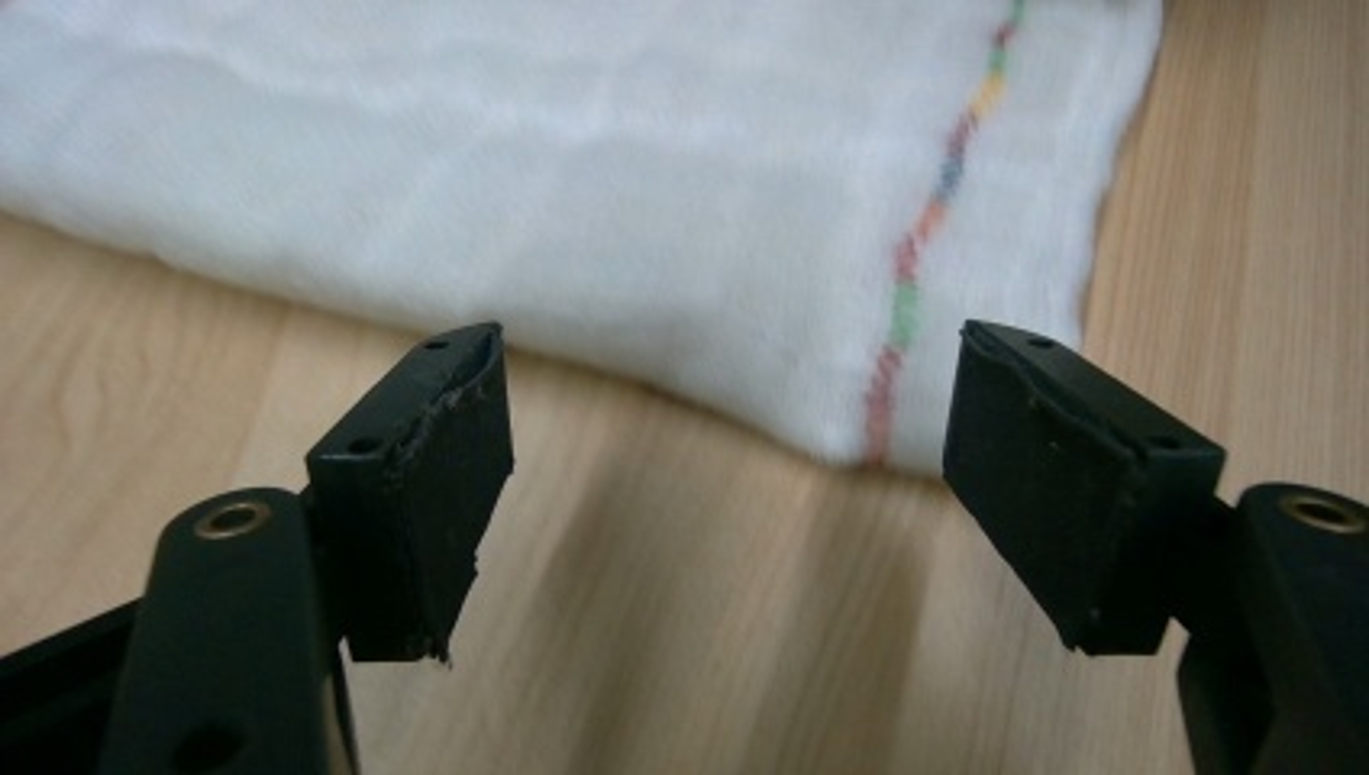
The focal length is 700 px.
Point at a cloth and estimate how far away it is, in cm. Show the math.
Location: (728, 188)
Edge pixels: (75, 235), (1092, 235)
Size in the image = 1092 - 75 = 1017 px
True size ≈ 21.0 cm
Depth = focal length · true size / size in the image = 700 · 21.0 / 1017 = 14.5 cm
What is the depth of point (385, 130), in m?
0.15
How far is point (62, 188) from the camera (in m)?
0.14
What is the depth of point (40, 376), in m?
0.13
